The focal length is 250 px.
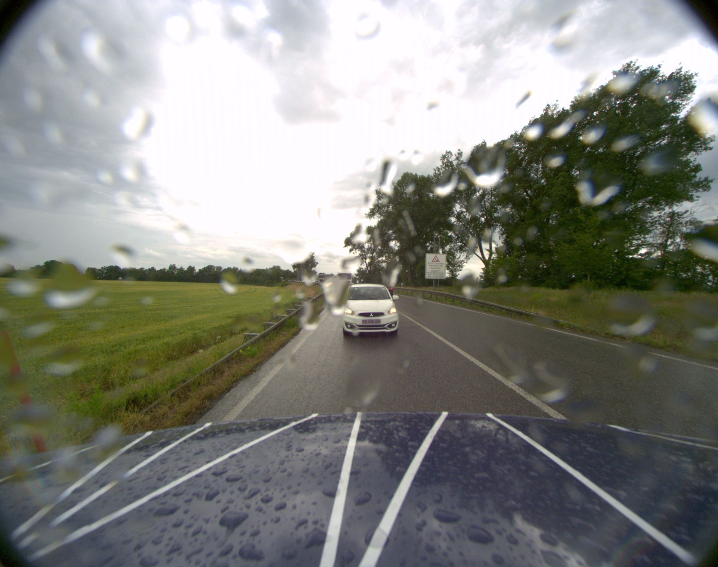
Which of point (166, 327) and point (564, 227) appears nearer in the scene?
point (166, 327)

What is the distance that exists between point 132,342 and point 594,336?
15.1 metres

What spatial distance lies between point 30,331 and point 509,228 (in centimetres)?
6111

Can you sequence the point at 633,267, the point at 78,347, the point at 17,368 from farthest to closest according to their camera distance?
the point at 633,267 → the point at 78,347 → the point at 17,368

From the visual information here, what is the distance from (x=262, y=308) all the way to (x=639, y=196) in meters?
43.1

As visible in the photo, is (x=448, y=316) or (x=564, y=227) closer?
(x=448, y=316)

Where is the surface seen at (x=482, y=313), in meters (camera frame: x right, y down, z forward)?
(6.07, 1.34, 12.56)

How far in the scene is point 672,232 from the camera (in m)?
28.2

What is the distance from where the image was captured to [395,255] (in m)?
60.9

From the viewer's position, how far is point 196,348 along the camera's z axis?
9.52 m

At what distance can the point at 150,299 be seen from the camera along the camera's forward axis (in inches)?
1296

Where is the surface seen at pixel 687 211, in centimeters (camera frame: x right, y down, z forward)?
(4382, -999, 3377)

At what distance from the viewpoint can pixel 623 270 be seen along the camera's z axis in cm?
2878

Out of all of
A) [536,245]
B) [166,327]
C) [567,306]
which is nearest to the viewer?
[166,327]

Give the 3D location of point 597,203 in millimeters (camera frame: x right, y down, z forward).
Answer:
(29933, -10490, 31860)

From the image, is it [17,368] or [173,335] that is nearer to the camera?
[17,368]

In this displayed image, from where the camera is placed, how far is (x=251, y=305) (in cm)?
2733

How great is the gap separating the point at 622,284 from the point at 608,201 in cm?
1123

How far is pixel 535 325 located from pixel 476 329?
2425 mm

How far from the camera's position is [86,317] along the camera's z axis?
54.3ft

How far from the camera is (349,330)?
6803 millimetres

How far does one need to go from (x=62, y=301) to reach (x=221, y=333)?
99.2 ft

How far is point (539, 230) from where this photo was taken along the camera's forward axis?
1732 inches
